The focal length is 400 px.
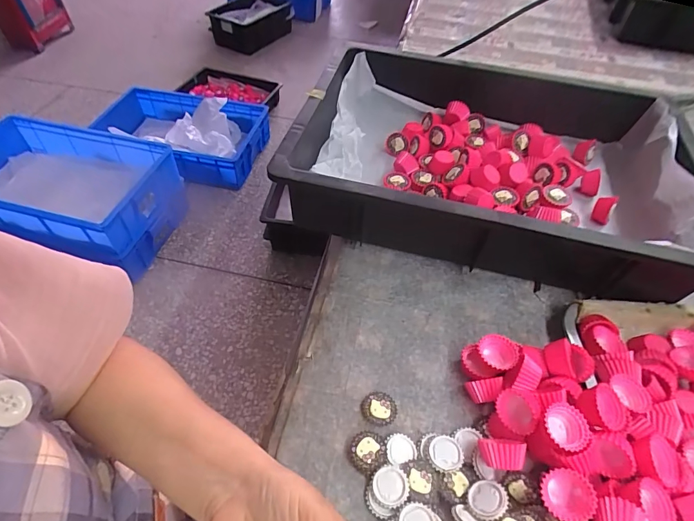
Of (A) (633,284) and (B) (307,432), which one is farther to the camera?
(A) (633,284)

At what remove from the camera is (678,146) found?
46.1 centimetres

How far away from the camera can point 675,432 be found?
32.2 cm

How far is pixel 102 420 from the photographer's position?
29.0 cm

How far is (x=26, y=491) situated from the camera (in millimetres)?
202

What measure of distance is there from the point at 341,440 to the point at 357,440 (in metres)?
0.016

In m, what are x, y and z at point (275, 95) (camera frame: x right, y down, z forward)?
(-0.384, -0.873, 2.109)

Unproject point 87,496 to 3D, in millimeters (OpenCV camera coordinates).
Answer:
(-159, 144, 239)

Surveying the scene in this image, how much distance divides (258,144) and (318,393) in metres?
1.604

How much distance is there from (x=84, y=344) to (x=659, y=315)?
1.678 ft

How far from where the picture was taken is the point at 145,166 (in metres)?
1.405

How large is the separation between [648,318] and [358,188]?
315 mm

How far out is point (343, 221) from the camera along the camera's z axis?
0.434m

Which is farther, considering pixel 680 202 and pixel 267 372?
pixel 267 372

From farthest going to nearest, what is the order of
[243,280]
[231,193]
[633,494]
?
[231,193], [243,280], [633,494]

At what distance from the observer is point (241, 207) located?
1.544 meters

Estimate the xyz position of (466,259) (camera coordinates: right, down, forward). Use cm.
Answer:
(12.9, -0.1, 44.5)

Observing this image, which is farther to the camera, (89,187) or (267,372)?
(89,187)

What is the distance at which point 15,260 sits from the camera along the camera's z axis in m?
0.236

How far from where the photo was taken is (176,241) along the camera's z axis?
1398 millimetres

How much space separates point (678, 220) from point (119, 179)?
1.582m

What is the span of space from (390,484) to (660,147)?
0.506m

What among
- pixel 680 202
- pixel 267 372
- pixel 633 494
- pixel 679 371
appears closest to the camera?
pixel 633 494
